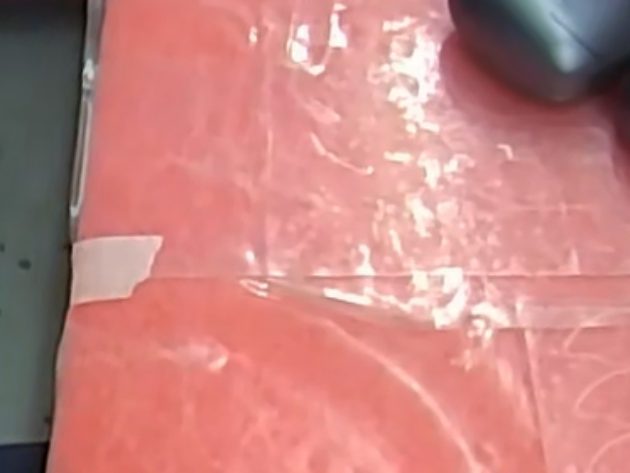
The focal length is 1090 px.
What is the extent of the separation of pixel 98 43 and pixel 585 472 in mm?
190

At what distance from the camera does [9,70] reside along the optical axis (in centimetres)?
123.5

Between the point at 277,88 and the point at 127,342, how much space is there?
0.090 m

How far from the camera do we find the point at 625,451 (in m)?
0.265

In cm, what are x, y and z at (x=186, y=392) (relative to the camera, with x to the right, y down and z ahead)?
(-3.2, 3.9, 27.4)

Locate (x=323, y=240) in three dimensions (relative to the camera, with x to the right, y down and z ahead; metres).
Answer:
(0.002, 0.001, 0.295)

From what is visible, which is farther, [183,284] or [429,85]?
[429,85]

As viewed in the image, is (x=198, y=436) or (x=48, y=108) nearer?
(x=198, y=436)

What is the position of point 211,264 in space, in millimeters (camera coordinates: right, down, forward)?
(-27, 7, 293)

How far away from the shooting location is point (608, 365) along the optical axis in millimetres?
278

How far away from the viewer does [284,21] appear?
0.336m

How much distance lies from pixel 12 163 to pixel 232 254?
3.095 feet

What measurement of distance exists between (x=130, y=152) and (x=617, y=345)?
14.4 centimetres

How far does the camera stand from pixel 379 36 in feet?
1.099

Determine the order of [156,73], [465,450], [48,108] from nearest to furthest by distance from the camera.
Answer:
[465,450], [156,73], [48,108]

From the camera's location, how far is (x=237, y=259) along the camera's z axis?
0.293 meters

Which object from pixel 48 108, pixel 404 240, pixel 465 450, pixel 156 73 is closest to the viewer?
pixel 465 450

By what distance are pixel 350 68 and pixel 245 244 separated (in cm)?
6.9

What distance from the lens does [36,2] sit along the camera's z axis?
1215mm

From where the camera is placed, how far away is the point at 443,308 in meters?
0.286

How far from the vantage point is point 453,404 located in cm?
27.1

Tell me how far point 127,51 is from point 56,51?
932 mm

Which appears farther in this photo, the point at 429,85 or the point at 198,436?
the point at 429,85
